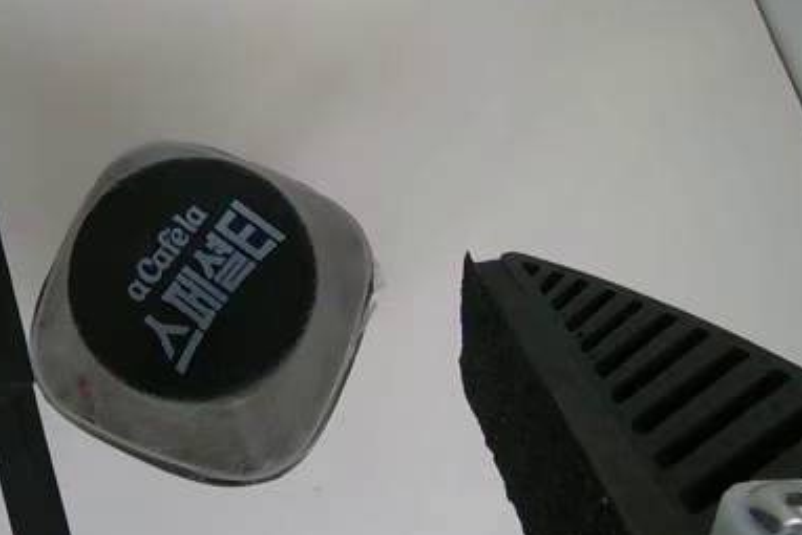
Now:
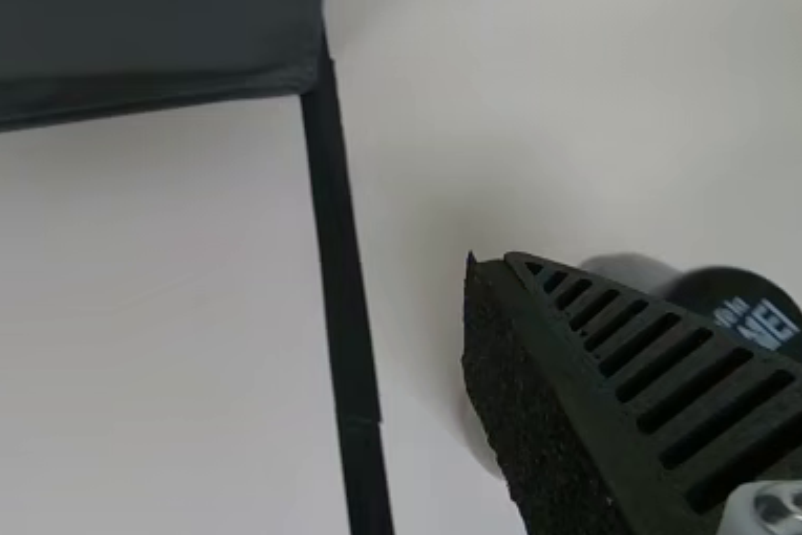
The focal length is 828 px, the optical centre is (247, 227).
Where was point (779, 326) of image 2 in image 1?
[257, 238]
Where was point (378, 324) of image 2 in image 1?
[17, 259]
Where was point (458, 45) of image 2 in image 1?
out of view
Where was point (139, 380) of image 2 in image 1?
out of view
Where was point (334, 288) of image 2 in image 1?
out of view
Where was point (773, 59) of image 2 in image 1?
out of view
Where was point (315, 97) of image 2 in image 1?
out of view
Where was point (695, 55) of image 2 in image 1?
out of view
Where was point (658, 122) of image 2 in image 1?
out of view
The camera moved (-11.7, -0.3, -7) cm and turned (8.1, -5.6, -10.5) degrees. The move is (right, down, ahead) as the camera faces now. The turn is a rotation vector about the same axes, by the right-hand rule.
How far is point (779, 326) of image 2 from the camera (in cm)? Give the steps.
In image 1: (257, 238)
Lens distortion: too large to triangulate
Depth by eye ≈ 19.8 cm
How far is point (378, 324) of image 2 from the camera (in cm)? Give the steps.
In image 1: (17, 259)
Lens distortion: small
Without the rotation = (17, 259) rotated by (-8.1, 5.6, 10.5) degrees = (87, 340)
Parallax in x = 87 − 378 = -291 px
Pixels from centre = 87 − 247 = -160 px
Depth = (focal length × move right − pixels from centre × move ahead) / parallax = (828 × (-11.7) − (-160) × (-7)) / (-291) = (-9687.6 − 1120) / (-291) = -10807.6 / (-291) = 37.1 cm
